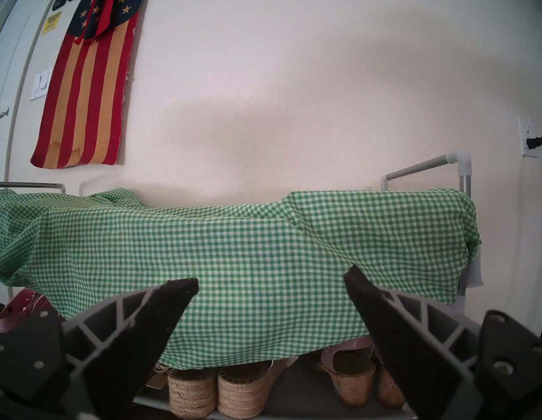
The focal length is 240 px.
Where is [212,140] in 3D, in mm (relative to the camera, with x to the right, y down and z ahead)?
(-147, -178, 601)

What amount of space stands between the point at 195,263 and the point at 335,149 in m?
0.451

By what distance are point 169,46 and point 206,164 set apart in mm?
367

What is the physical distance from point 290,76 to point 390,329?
0.631 meters

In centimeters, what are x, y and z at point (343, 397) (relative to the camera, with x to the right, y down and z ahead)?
(10.3, 26.5, 29.9)

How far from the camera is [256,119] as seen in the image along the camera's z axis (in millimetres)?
590

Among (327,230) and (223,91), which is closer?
(327,230)

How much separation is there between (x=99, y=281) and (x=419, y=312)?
0.993 ft

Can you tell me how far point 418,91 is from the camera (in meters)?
0.550

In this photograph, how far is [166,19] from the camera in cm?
62.7

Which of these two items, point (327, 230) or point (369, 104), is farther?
point (369, 104)

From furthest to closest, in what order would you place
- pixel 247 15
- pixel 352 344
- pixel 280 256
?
pixel 247 15
pixel 352 344
pixel 280 256

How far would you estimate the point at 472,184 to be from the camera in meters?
0.531

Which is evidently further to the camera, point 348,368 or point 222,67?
point 222,67

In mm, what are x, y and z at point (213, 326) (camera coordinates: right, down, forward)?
(-58, 116, 228)

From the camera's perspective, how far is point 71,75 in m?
0.653

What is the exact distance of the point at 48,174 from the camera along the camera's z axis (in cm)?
66.1

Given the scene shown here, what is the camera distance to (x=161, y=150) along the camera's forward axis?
2.019 ft

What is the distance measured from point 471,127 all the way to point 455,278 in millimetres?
529

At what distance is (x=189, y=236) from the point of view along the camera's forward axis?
0.773 ft

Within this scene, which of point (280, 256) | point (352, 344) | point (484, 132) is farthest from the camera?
point (484, 132)

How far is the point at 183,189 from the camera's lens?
1.990ft

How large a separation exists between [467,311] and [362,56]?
0.701 metres
